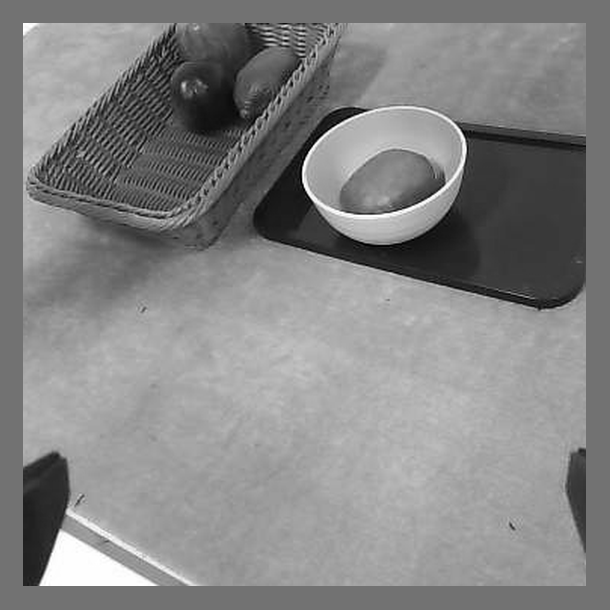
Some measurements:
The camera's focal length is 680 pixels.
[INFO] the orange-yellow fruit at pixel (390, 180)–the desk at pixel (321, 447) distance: 0.199 m
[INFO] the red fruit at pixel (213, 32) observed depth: 0.638 m
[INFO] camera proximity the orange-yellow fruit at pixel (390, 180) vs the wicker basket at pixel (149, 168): the orange-yellow fruit
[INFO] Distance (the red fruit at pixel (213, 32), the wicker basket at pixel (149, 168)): 0.141 m
